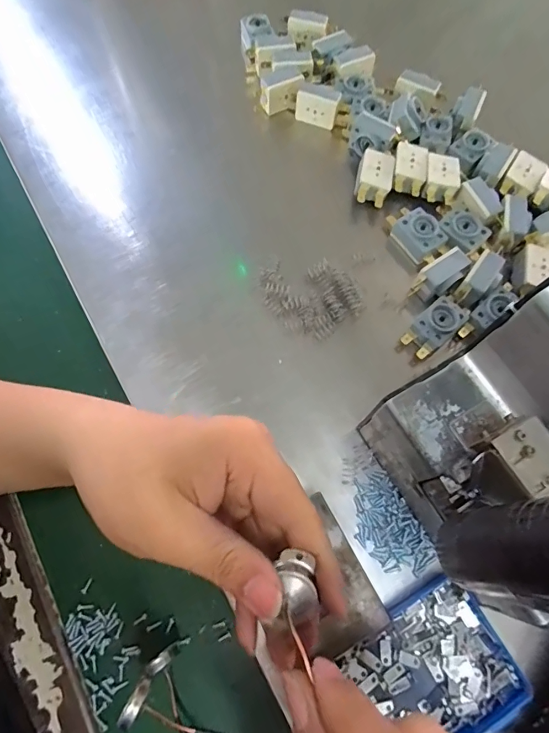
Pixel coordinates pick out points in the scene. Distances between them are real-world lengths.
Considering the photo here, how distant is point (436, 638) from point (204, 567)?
6.37 inches

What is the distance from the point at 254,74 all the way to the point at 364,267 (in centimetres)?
24.6

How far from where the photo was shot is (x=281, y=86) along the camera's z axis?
38.7cm

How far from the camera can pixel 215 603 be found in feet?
0.916

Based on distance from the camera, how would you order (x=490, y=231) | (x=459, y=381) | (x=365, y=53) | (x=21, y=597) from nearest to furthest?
(x=459, y=381) → (x=21, y=597) → (x=490, y=231) → (x=365, y=53)

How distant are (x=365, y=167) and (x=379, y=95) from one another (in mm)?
104

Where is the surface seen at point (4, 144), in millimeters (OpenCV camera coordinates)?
(-248, -204, 392)

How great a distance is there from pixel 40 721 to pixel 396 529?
0.802ft

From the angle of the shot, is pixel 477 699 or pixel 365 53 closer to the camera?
pixel 477 699

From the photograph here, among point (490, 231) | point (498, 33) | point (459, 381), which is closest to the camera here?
point (459, 381)

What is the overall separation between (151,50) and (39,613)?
1.141 metres

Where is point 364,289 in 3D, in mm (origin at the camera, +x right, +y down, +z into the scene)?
(71, -60, 335)

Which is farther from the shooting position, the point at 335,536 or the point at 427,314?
the point at 427,314

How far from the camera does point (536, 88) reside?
45.6cm

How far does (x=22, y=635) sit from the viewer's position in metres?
0.271

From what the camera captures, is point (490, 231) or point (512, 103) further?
point (512, 103)

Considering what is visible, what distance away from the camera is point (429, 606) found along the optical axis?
0.254 meters

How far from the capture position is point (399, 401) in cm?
22.4

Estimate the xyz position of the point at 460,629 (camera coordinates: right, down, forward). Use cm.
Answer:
(10.9, 15.4, 24.9)

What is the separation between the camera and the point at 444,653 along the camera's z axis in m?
0.246

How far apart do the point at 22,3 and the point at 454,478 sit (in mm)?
1044

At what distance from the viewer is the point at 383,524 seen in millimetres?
273

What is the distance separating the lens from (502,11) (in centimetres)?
47.5
